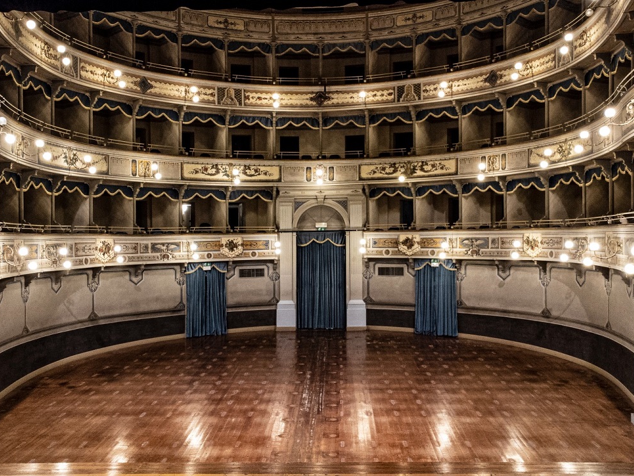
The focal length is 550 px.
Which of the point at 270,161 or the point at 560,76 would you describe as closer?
the point at 560,76

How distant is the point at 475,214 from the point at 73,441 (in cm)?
1787

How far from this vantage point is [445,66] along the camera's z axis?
23.1 meters

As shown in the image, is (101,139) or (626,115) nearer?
(626,115)

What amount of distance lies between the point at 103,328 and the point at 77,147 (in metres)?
6.93

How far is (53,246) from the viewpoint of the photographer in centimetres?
1698

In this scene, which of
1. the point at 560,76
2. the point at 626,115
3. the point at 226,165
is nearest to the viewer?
the point at 626,115

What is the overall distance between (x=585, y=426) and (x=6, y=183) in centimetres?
1713

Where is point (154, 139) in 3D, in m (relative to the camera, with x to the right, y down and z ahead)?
(-7.11, -4.31, 23.95)

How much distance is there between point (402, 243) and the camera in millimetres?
23743

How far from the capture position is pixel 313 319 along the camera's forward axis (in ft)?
83.6

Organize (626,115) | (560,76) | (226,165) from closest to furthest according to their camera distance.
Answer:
(626,115) < (560,76) < (226,165)

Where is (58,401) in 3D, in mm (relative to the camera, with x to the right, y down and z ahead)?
(-7126, 4503, 15013)

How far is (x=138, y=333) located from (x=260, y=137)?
34.0 feet

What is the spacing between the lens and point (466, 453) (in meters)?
11.4

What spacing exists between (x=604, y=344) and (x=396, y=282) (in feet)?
31.1

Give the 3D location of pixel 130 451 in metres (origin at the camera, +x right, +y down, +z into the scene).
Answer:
(-3.98, 4.55, 11.66)

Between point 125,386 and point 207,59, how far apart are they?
15.3 metres

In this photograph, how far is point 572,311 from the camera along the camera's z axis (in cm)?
1943

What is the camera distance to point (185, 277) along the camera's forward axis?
23.4 metres

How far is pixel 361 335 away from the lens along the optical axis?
2382 cm

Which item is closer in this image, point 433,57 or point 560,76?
point 560,76

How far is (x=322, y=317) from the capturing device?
25.4 meters
